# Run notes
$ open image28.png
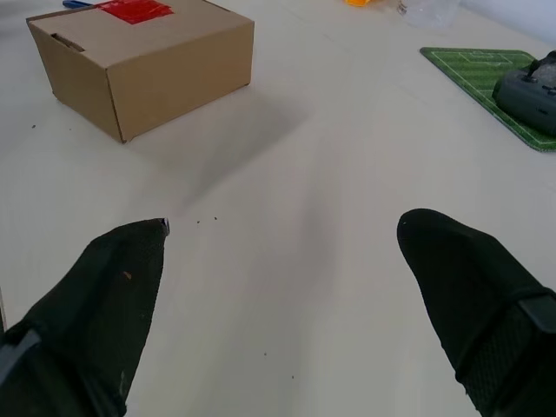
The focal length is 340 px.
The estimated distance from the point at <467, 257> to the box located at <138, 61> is 24 cm.
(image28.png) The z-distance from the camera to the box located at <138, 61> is 24 cm.
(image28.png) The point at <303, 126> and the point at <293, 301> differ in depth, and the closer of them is the point at <293, 301>.
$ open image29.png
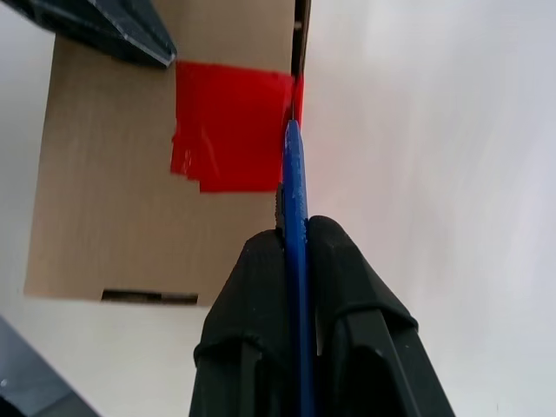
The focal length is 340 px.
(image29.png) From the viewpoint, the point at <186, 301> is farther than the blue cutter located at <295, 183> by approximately 2 cm.
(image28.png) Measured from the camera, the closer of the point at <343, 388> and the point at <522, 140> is the point at <343, 388>.
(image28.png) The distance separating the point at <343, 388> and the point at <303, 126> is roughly 23 cm.
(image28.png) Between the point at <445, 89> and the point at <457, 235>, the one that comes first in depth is the point at <457, 235>.
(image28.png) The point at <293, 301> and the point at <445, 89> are 36 cm apart.
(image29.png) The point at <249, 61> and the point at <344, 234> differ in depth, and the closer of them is the point at <344, 234>.
